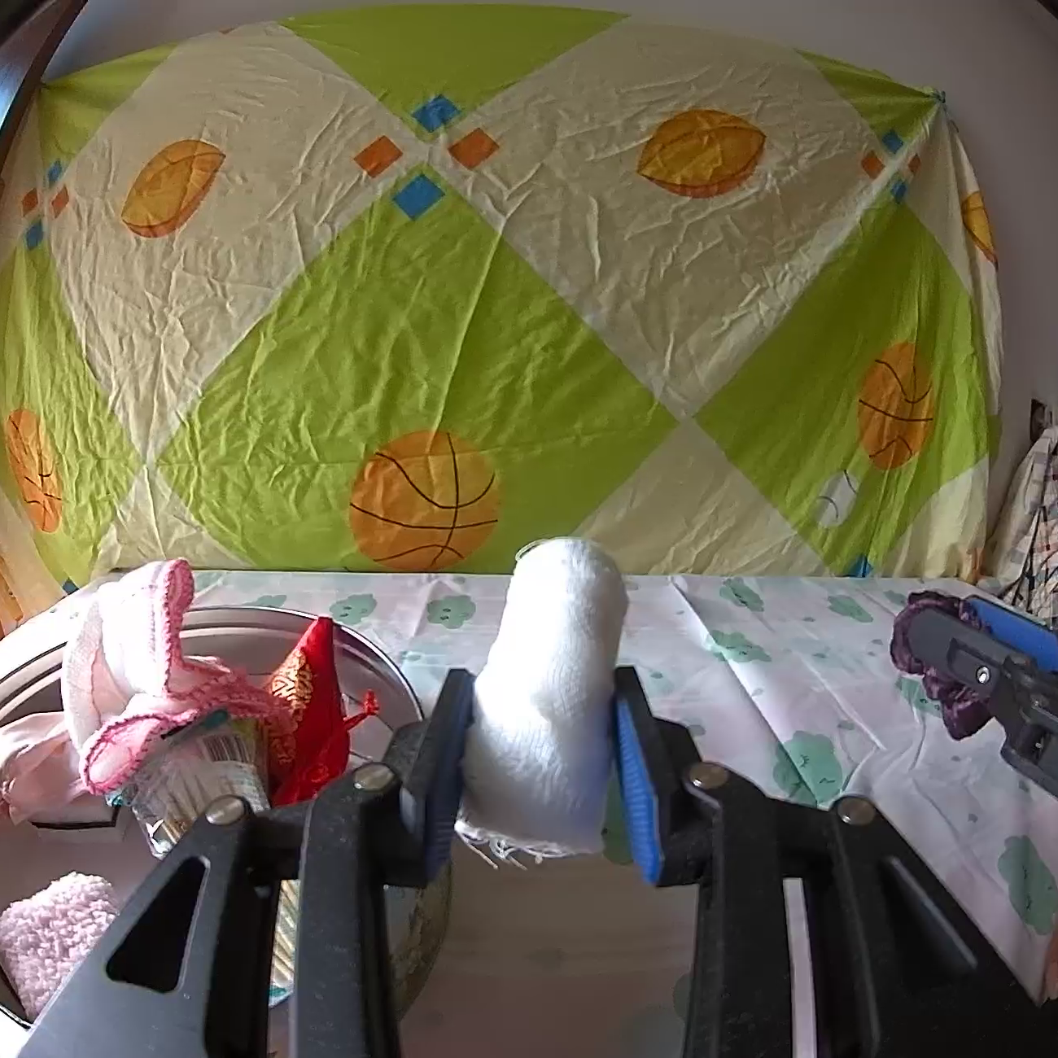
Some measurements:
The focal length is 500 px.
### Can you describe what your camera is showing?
My gripper is holding a white fabric roll over a table with a patterned cloth, next to a round metal container of assorted items, with a sports-ball-print sheet hanging behind.

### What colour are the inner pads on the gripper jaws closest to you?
Blue.

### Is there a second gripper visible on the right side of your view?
Yes, there is.

### the white rolled towel located at 557,691, width
Use millimeters. Leave out the unit.
31

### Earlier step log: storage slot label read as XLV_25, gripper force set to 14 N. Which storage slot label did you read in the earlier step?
XLV_25

### Where along the depth axis is the round metal tin located at 383,665, counting from the camera in millimeters? Leave out the unit.
213

